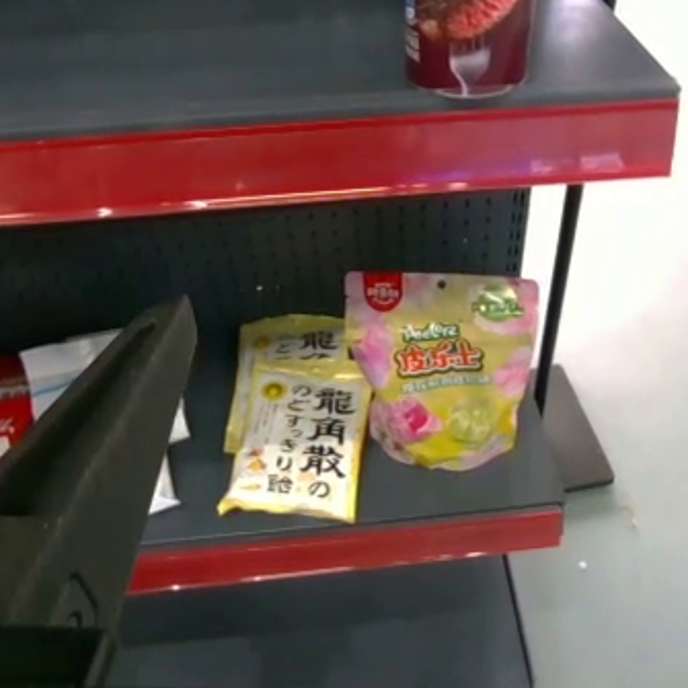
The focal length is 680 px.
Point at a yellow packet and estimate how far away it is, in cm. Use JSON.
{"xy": [309, 417], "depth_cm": 71.1}
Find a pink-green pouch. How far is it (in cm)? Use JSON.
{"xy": [442, 364], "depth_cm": 62.6}
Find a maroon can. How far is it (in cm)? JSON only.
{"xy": [467, 23], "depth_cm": 32.0}
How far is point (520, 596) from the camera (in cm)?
118.3
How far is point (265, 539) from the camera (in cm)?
64.7
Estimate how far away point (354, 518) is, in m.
0.655
